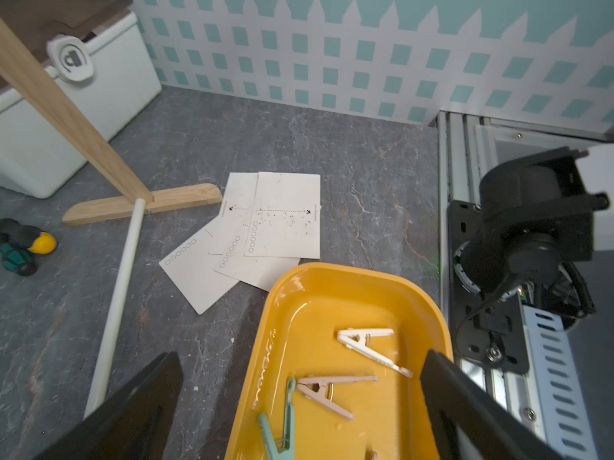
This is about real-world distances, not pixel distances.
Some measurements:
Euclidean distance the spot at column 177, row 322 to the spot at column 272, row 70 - 47 cm.
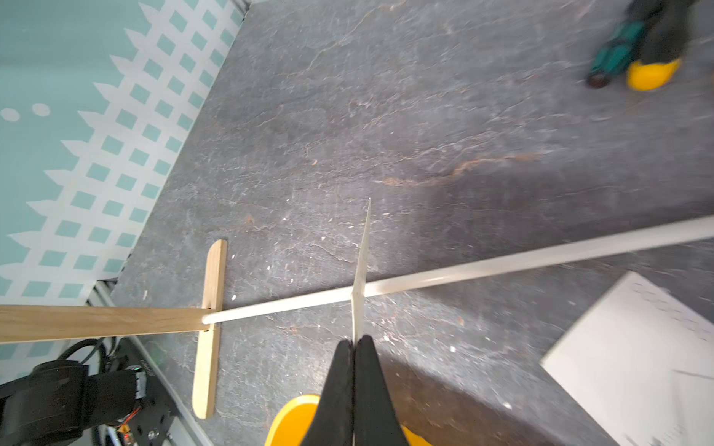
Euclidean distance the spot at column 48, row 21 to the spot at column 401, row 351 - 75 cm.
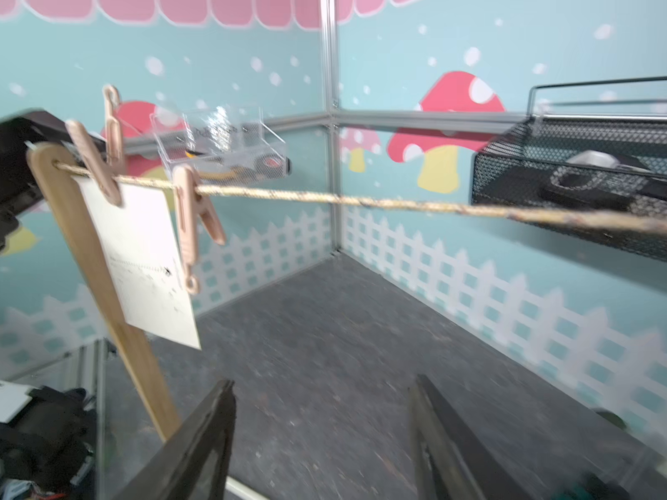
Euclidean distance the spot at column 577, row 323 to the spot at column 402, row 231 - 40 cm.
